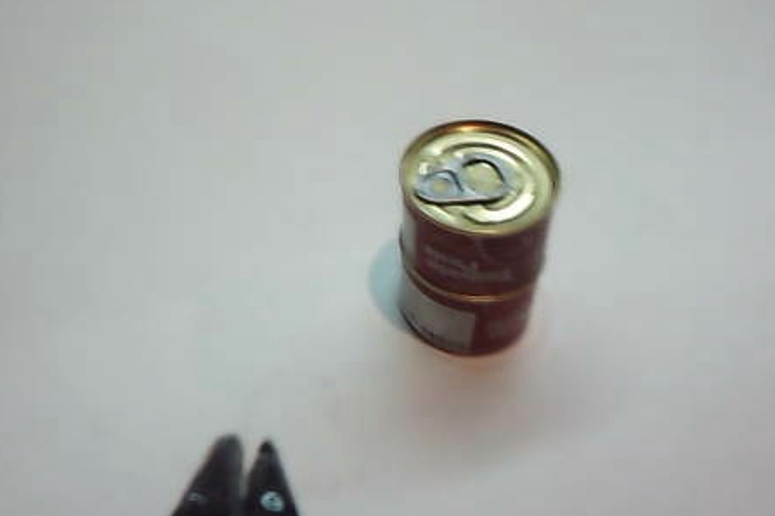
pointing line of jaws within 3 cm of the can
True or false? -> False
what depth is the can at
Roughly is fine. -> About 26 cm.
